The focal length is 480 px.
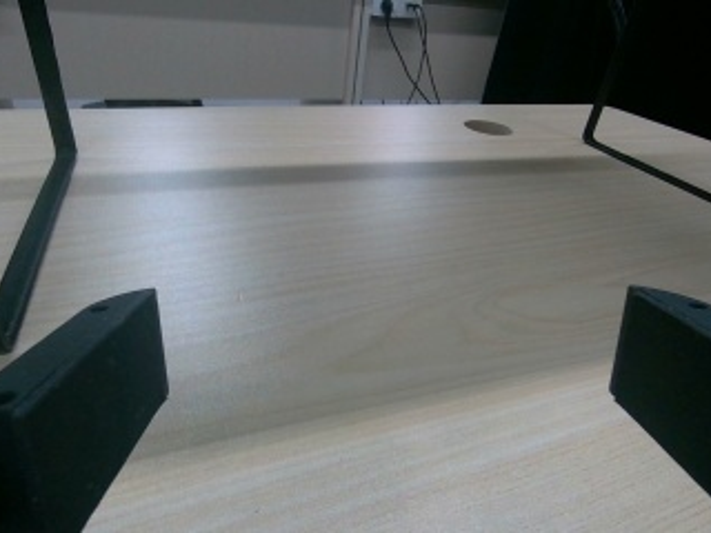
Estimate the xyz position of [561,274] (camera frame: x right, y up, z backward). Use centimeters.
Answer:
(12.5, -0.5, -29.5)

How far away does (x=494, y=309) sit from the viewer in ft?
0.84

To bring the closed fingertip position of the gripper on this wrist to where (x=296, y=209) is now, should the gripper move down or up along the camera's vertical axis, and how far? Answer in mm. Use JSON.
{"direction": "up", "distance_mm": 46}

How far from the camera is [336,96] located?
162.4 centimetres

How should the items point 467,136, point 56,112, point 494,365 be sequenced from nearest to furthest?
point 494,365 < point 56,112 < point 467,136

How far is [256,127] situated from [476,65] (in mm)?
1498

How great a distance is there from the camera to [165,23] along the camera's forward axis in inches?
52.16

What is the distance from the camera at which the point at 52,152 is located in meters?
0.36

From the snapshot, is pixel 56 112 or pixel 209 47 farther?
pixel 209 47

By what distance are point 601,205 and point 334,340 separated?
0.936ft

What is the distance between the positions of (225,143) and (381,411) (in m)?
0.31

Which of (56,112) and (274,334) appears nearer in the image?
(274,334)

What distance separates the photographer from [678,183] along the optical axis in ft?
1.50

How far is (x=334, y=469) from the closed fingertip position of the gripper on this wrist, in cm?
8.3

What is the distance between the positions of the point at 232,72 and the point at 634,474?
152.5 centimetres

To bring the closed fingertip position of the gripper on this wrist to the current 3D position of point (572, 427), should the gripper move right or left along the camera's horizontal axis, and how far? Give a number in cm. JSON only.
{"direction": "right", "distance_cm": 7.9}

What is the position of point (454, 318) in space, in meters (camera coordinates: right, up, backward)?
(0.050, -0.027, -0.246)

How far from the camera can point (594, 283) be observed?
0.29 m

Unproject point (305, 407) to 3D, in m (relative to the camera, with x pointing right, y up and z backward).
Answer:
(-0.019, -0.055, -0.188)

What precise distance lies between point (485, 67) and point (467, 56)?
9.4 centimetres

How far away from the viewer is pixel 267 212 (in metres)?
0.32

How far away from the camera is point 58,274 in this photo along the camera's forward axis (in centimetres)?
23.9

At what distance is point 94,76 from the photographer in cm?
133.5

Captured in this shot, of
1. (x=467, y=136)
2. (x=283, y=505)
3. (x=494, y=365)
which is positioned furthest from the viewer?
(x=467, y=136)

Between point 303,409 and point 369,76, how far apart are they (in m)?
1.59

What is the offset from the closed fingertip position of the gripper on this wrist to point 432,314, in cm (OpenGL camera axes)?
(3.1, -1.7, -13.4)

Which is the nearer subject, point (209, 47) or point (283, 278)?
point (283, 278)
